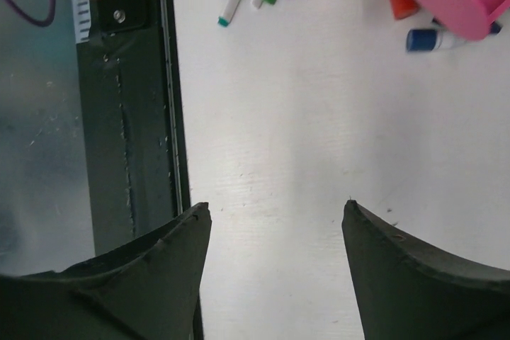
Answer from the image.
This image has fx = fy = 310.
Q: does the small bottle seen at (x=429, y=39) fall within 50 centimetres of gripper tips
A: Yep.
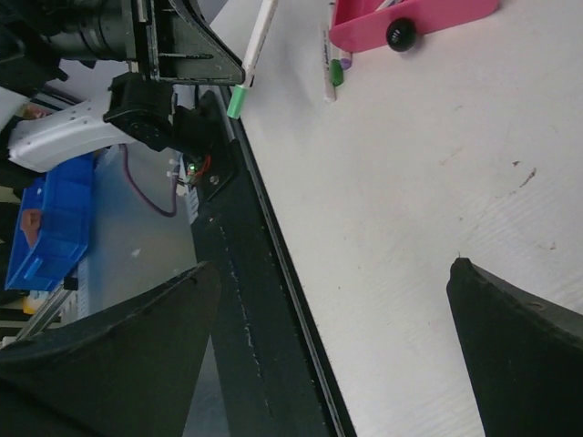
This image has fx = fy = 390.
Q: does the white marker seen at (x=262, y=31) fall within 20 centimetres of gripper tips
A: Nope.
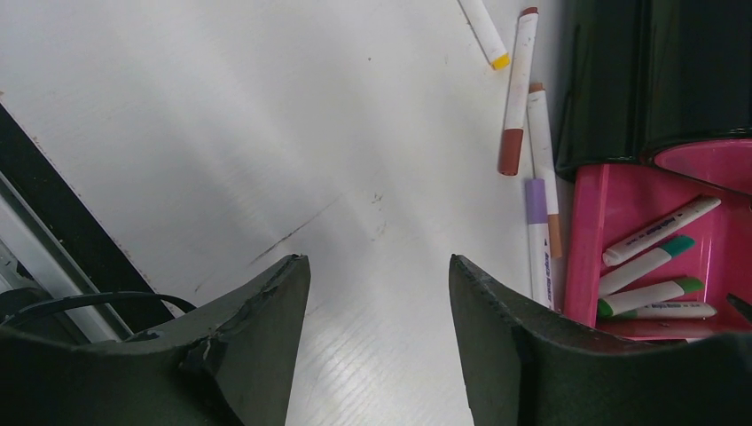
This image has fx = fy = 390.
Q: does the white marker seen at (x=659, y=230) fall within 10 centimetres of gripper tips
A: Nope.
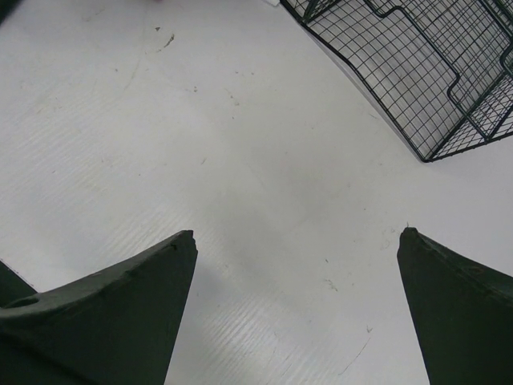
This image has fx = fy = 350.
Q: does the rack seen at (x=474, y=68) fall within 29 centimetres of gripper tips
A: Nope.
